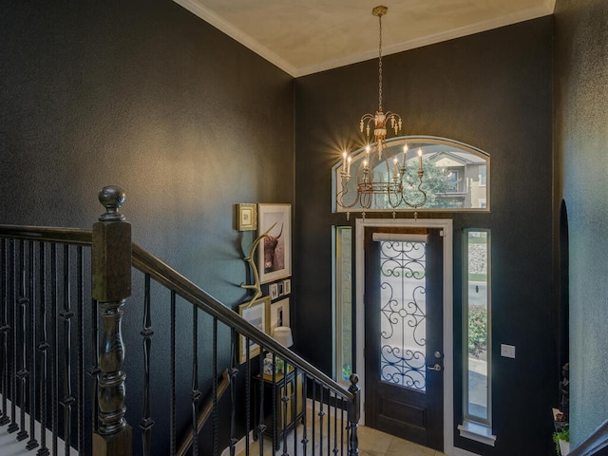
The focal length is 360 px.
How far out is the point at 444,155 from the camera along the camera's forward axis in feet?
12.8

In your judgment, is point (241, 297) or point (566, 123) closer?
point (566, 123)

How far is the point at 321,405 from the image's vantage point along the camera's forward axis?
2111mm

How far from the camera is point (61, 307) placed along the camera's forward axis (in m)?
2.37

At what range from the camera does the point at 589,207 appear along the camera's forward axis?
1.73m

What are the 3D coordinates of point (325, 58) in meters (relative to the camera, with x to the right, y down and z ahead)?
(0.26, -2.03, 4.34)

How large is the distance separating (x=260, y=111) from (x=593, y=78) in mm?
3135

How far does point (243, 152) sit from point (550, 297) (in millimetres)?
3302

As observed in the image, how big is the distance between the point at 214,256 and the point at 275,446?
2031mm

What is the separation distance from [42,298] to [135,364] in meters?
1.65

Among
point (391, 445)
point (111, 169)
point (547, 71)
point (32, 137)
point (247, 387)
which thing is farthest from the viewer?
point (391, 445)

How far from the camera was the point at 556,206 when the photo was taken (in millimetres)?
3229

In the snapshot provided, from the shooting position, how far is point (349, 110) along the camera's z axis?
4.35 metres

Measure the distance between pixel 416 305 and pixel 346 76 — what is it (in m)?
2.81

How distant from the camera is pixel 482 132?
3.65 m

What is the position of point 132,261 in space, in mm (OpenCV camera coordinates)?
(-498, 98, 1052)

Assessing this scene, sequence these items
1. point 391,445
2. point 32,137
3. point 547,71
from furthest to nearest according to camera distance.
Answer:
point 391,445 → point 547,71 → point 32,137

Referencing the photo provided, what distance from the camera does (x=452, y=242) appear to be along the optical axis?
380 cm

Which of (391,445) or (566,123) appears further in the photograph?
(391,445)

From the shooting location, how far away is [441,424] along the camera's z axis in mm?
3854

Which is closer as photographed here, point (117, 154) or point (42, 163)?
point (42, 163)

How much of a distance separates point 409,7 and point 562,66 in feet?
4.61

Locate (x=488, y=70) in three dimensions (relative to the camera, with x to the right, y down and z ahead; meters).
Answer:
(1.84, -1.57, 3.62)
